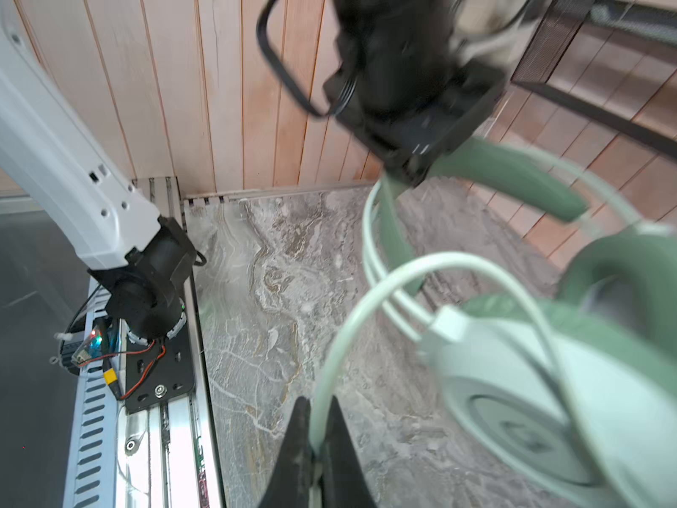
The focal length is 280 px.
How far does the camera sit from point (133, 429)?
Answer: about 28.4 cm
Please report the distance between the lens and point (441, 140).
Answer: about 16.2 cm
Which one's nearer, point (426, 425) or point (436, 56)?
Answer: point (436, 56)
How much distance separates the camera from point (491, 51)?
Answer: about 18.9 cm
How far off is point (224, 244) from whoever took this picture?
Answer: about 47.6 cm
Find the depth of point (114, 326).
Answer: about 34.3 cm
